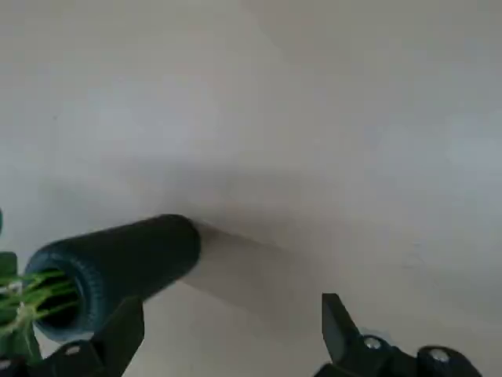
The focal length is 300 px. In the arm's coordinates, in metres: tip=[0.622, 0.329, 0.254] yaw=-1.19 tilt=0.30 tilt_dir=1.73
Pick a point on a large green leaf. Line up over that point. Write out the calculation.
Large green leaf: at (18, 342)
Spot straight below the gripper: (301, 223)
Offset right in the picture ≈ -0.203 m
Offset up in the picture ≈ -0.075 m
Picture right, in the arm's axes = (cos(yaw), sin(yaw)) = (cos(-1.19), sin(-1.19)) = (0.372, -0.928)
Picture up, in the arm's axes = (-sin(yaw), cos(yaw)) = (0.928, 0.372)
Move = offset right × picture right + offset up × picture up = -0.203 × (0.372, -0.928) + (-0.075) × (0.928, 0.372) = (-0.145, 0.160) m
New position = tip + move = (0.622, 0.329) + (-0.145, 0.160) = (0.477, 0.489) m
Distance to move = √((-0.145)² + 0.160²) = 0.216 m
Lined up before the move (within 0.02 m)? 0.216 ≥ 0.02, so no
